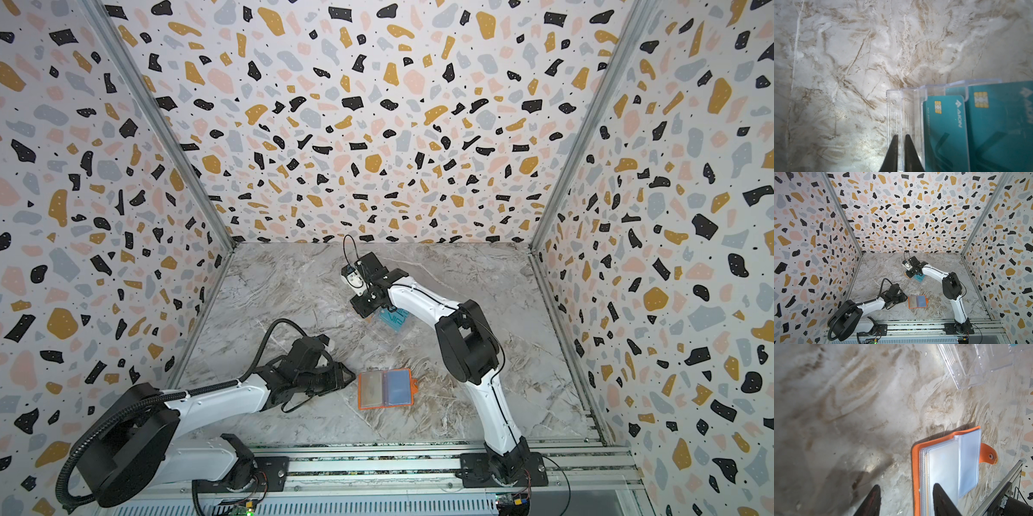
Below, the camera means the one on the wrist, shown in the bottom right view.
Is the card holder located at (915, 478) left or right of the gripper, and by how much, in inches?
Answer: right 0.4 in
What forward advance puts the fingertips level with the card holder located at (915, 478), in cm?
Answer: 2.8 cm
